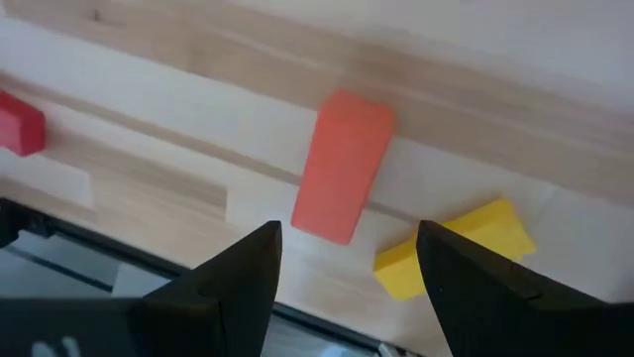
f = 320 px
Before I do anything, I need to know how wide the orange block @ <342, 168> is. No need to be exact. Something like 0.03 meters.
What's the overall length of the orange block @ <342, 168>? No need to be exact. Maybe 0.07 meters.
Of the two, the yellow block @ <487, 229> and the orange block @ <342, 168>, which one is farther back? The yellow block, I'd say.
